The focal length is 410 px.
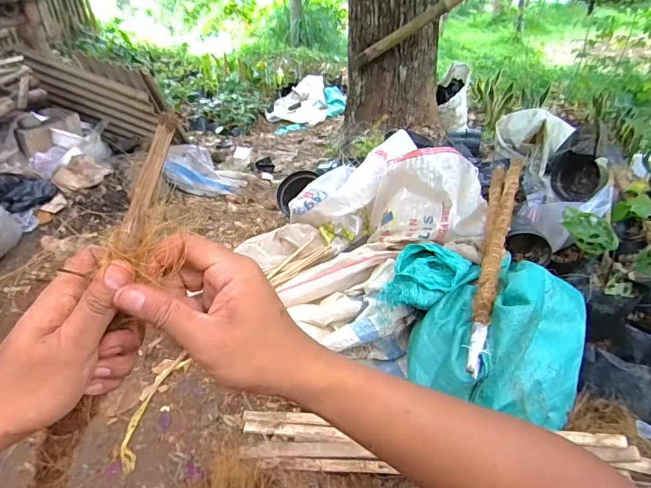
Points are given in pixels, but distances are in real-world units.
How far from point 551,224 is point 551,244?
5.7 centimetres

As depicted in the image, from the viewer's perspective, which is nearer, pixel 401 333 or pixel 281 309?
pixel 281 309

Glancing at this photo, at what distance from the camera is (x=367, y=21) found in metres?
1.744

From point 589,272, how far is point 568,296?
6.60 inches

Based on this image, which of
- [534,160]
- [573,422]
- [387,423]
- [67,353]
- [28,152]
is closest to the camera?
[67,353]

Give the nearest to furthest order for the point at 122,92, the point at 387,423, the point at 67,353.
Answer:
the point at 67,353 → the point at 387,423 → the point at 122,92

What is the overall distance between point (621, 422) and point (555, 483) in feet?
2.179

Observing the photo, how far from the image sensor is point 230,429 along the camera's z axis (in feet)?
2.861

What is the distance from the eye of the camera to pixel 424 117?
78.41 inches

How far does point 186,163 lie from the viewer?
83.75 inches

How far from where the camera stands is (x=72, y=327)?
251 millimetres

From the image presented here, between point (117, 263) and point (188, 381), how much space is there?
0.816 m

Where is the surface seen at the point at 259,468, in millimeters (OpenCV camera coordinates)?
(-124, 422, 777)

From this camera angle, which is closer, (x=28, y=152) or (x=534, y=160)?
(x=534, y=160)

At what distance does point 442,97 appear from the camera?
2176mm

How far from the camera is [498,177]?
1097mm

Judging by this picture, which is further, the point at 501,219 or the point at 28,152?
the point at 28,152

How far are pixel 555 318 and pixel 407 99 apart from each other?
1.354 metres

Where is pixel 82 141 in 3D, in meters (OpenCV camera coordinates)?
(-1.122, -0.476, 1.917)

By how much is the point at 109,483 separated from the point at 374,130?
64.15 inches

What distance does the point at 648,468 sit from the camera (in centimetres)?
68.9

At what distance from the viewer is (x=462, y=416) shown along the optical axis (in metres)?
0.272

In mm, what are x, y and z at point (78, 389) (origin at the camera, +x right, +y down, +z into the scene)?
(-153, 90, 257)
